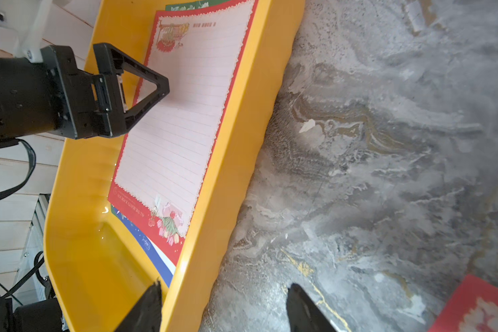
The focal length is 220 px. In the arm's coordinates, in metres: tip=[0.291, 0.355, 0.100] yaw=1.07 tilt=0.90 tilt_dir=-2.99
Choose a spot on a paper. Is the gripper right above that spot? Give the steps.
Paper: pixel (198, 39)
Spot straight below the gripper: (299, 266)
Gap right in the picture ≈ -0.090 m
Gap up in the picture ≈ 0.207 m
Picture right, in the arm's axes = (cos(yaw), sin(yaw)) = (cos(1.07), sin(1.07)) = (0.480, 0.877)
Picture up, in the arm's axes = (-sin(yaw), cos(yaw)) = (-0.877, 0.480)
Move = gap right × picture right + gap up × picture up = -0.090 × (0.480, 0.877) + 0.207 × (-0.877, 0.480) = (-0.225, 0.020) m
New position = tip + move = (0.291, 0.355) + (-0.225, 0.020) = (0.066, 0.375) m
Length of the move = √((-0.225)² + 0.020²) = 0.226 m
Lined up (within 0.02 m)? 0.226 ≥ 0.02, so no
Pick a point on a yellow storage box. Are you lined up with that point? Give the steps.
Yellow storage box: pixel (102, 271)
Spot straight below the gripper: (299, 266)
Gap right in the picture ≈ -0.229 m
Gap up in the picture ≈ -0.026 m
Picture right, in the arm's axes = (cos(yaw), sin(yaw)) = (cos(1.07), sin(1.07)) = (0.480, 0.877)
Picture up, in the arm's axes = (-sin(yaw), cos(yaw)) = (-0.877, 0.480)
Move = gap right × picture right + gap up × picture up = -0.229 × (0.480, 0.877) + (-0.026) × (-0.877, 0.480) = (-0.087, -0.213) m
New position = tip + move = (0.291, 0.355) + (-0.087, -0.213) = (0.204, 0.142) m
Length of the move = √((-0.087)² + (-0.213)²) = 0.230 m
Lined up (within 0.02 m)? 0.230 ≥ 0.02, so no
